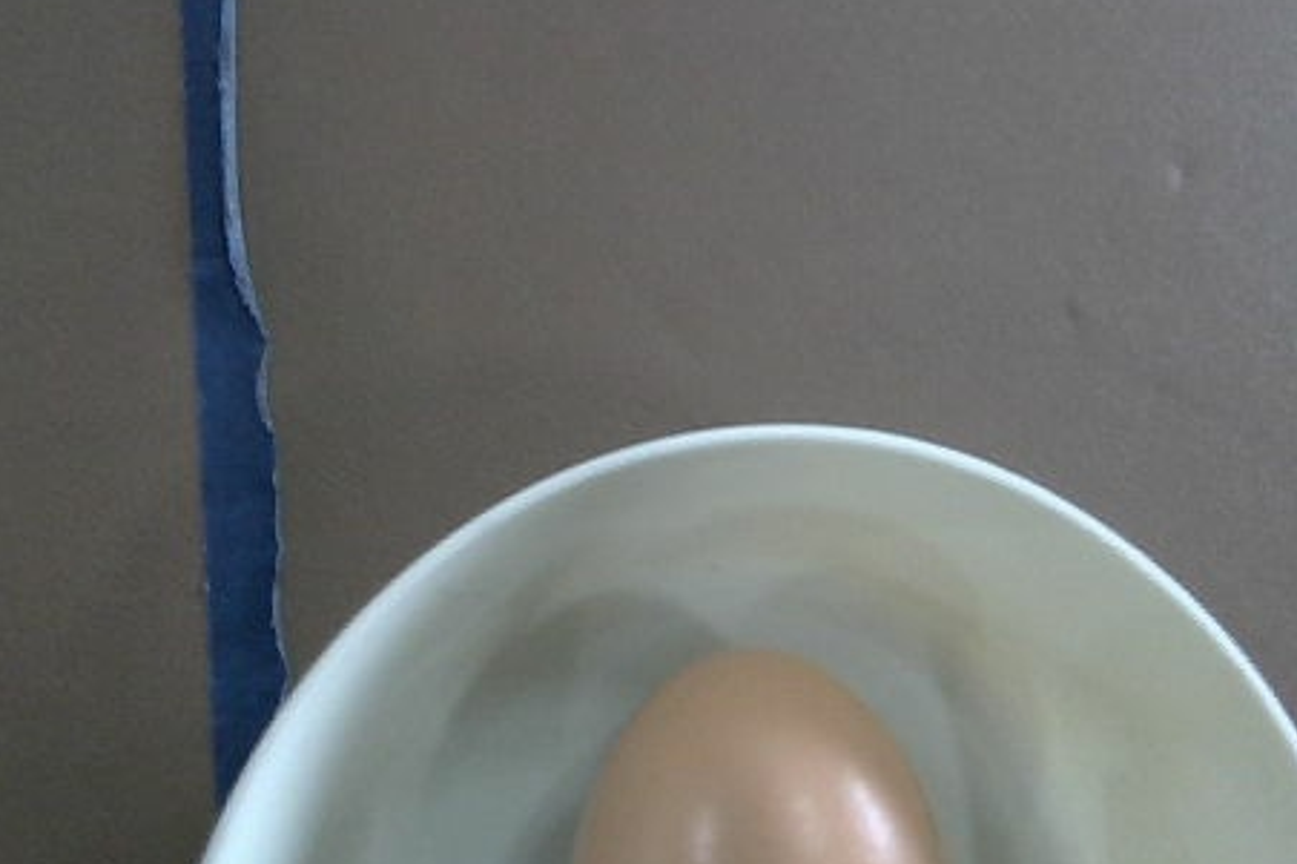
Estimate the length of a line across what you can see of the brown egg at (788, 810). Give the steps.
True size ~ 4.2 cm
Opposite edges: (586, 810), (931, 810)
Size in the image = 931 - 586 = 345 px
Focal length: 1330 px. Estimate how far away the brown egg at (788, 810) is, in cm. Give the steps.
Distance from the camera = focal length * true size / size in the image = 1330 * 4.2 / 345 = 16.2 cm
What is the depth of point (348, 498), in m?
0.184
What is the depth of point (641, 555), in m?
0.171
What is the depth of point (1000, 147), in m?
0.204
